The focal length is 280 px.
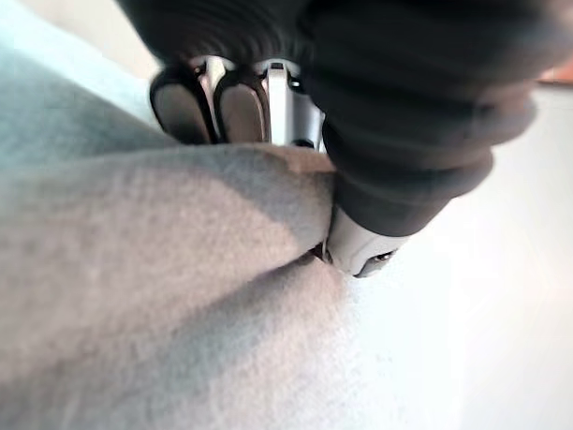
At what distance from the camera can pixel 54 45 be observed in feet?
0.556

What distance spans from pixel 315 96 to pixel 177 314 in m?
0.065

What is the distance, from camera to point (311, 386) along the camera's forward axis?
97 millimetres

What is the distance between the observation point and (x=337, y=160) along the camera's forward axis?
0.231 feet

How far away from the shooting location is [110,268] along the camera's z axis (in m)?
0.064

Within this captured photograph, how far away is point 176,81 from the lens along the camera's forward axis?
8.5cm

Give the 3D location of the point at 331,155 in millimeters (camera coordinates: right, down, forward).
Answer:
(11, -15, 71)

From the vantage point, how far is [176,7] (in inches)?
2.48

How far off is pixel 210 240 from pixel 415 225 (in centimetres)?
5.4

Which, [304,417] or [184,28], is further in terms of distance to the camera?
[304,417]

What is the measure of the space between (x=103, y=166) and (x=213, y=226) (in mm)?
28

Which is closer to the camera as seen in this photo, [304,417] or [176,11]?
[176,11]

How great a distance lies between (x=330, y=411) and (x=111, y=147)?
4.32 inches

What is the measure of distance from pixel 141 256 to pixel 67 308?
0.017 meters

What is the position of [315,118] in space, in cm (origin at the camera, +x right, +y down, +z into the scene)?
(1.2, -4.1, 12.0)

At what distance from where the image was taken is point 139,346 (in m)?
0.070

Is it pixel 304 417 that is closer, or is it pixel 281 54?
pixel 281 54

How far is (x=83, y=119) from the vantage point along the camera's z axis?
73 millimetres

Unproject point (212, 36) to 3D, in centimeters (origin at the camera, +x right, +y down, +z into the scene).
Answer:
(-1.8, -4.3, 6.9)

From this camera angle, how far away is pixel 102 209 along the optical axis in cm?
6.4

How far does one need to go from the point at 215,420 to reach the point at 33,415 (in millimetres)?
41
